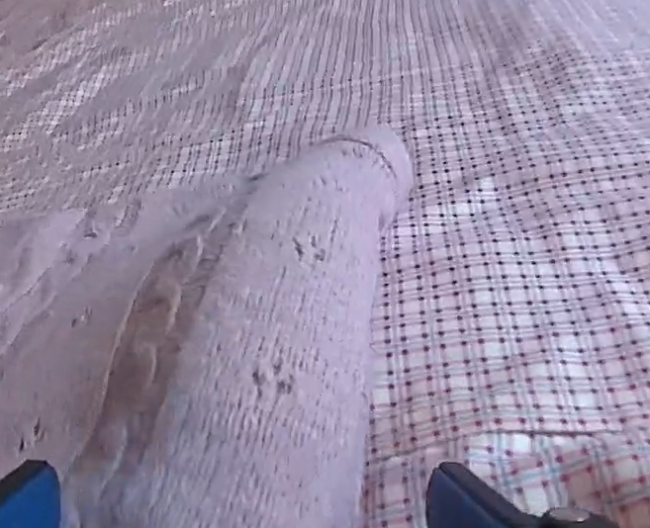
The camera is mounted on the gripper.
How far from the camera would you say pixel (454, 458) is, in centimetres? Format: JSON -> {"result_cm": 20.2}
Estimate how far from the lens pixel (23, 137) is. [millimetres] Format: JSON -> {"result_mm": 592}
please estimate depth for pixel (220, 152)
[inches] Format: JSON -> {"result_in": 16.5}
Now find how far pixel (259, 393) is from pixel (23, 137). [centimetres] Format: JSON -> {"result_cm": 51.1}
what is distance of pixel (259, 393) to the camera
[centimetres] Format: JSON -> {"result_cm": 16.5}
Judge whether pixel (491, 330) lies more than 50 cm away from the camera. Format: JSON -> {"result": false}
